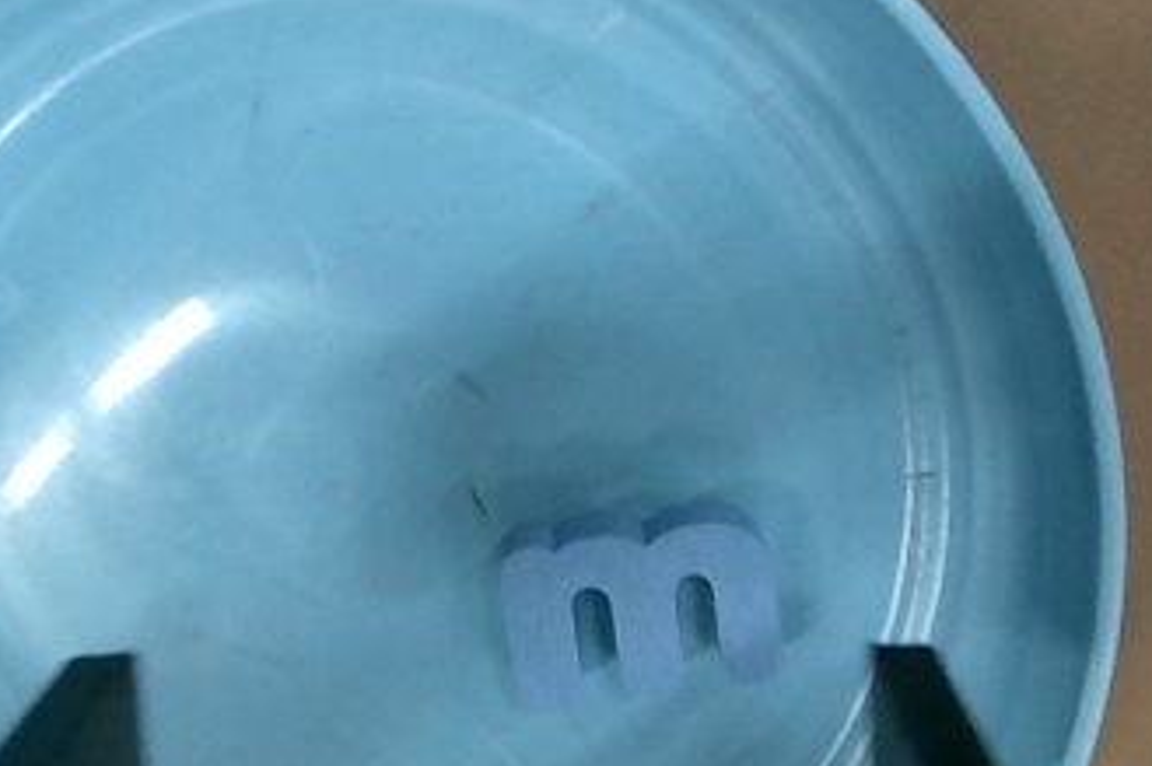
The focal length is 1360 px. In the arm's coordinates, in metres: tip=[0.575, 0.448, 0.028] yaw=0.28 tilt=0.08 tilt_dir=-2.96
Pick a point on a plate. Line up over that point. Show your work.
Plate: at (260, 183)
Going straight down, the gripper lands at: (519, 626)
Gap right in the picture ≈ -0.035 m
Gap up in the picture ≈ 0.059 m
Picture right, in the arm's axes = (cos(yaw), sin(yaw)) = (cos(0.28), sin(0.28)) = (0.961, 0.276)
Picture up, in the arm's axes = (-sin(yaw), cos(yaw)) = (-0.276, 0.961)
Move = gap right × picture right + gap up × picture up = -0.035 × (0.961, 0.276) + 0.059 × (-0.276, 0.961) = (-0.050, 0.047) m
Target = tip + move = (0.575, 0.448) + (-0.050, 0.047) = (0.525, 0.495) m
Length of the move = √((-0.050)² + 0.047²) = 0.069 m
Lined up already (within 0.02 m)? 0.069 ≥ 0.02, so no
